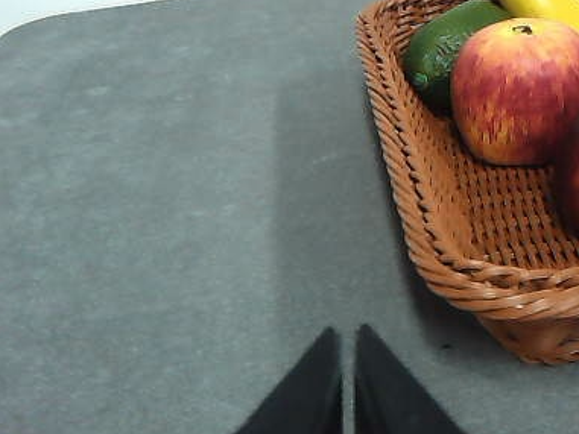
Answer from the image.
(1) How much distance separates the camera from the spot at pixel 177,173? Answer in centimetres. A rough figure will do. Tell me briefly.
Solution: I'd estimate 42 centimetres.
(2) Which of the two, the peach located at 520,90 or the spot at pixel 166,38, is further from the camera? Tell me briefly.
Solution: The spot at pixel 166,38, I'd say.
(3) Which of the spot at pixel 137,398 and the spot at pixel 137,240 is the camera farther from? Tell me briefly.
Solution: The more distant is the spot at pixel 137,240.
